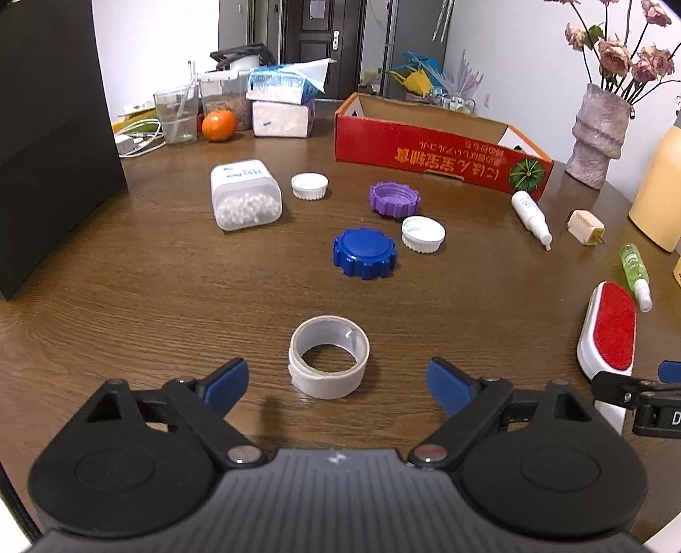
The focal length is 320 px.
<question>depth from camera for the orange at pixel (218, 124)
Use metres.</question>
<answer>roughly 0.471 metres</answer>
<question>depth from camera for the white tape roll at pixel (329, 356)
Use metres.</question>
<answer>roughly 0.199 metres</answer>
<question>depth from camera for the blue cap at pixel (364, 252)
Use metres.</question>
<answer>roughly 0.253 metres</answer>
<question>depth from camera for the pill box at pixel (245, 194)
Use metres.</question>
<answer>roughly 0.279 metres</answer>
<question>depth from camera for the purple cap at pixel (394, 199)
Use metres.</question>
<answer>roughly 0.328 metres</answer>
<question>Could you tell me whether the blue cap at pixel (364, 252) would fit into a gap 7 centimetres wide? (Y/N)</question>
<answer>Y</answer>
